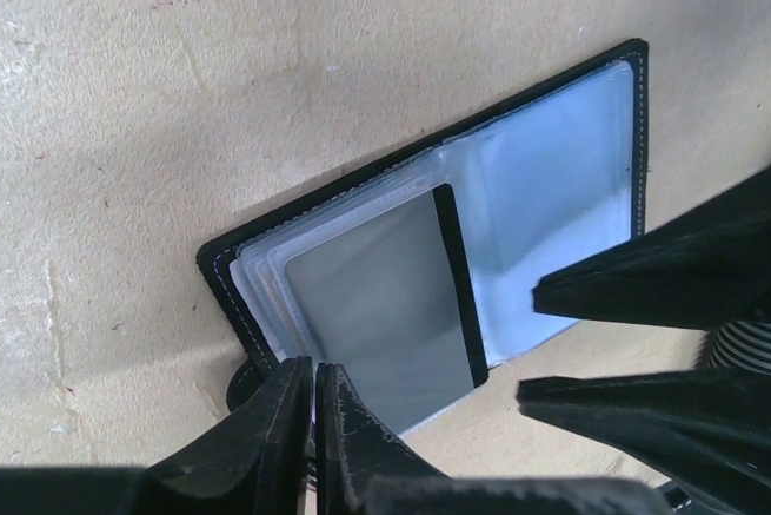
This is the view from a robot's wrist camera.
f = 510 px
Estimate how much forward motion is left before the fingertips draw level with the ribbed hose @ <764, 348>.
0.056 meters
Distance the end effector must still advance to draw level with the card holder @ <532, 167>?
0.060 meters
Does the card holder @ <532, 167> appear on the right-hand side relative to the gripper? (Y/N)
Y
